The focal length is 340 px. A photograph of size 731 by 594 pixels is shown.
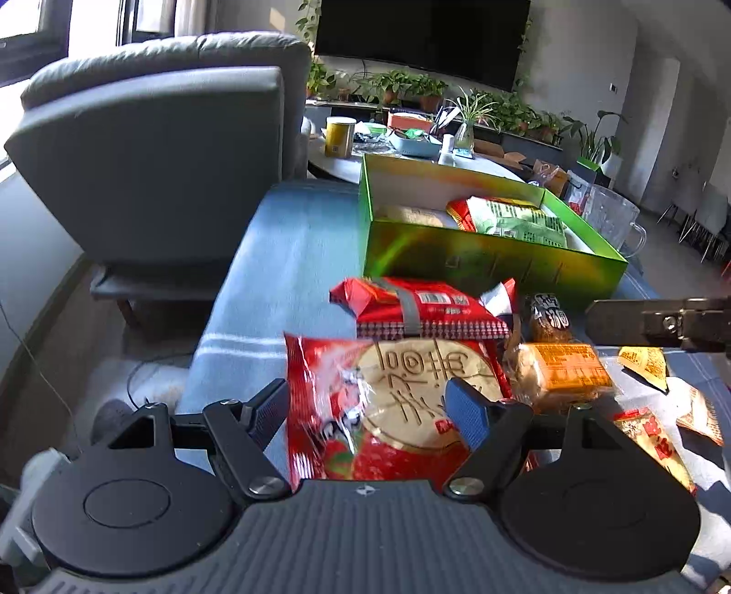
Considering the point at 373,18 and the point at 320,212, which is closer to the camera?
the point at 320,212

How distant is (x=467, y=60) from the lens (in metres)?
1.906

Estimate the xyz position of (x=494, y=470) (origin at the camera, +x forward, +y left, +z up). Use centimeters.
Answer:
(6.5, -2.8, -3.6)

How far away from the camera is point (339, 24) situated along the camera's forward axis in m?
1.671

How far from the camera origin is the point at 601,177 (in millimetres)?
2024

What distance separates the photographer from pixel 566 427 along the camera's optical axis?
76mm

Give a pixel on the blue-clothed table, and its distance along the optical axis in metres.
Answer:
(283, 273), 0.277 metres

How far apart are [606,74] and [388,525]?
360.1 centimetres

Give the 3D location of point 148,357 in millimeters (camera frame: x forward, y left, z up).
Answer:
(738, 551, -129)

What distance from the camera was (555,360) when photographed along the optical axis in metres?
0.187

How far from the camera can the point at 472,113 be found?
1.073 metres

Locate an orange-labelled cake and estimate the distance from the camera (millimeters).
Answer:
[562, 370], 181 millimeters

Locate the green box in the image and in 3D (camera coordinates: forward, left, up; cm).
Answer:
(494, 265), at (25.9, -10.2, 3.3)

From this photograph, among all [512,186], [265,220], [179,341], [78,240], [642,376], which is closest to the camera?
[642,376]

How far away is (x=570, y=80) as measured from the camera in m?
2.027

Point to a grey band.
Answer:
(410, 311)

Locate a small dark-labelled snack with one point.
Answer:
(548,317)

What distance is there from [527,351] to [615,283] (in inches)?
6.84

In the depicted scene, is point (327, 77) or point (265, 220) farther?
point (327, 77)

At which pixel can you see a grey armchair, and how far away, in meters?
(160,160), 0.423 meters

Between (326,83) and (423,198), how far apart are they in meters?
1.931

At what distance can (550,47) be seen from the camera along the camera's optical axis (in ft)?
6.035

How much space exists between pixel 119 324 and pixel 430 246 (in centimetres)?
93.9
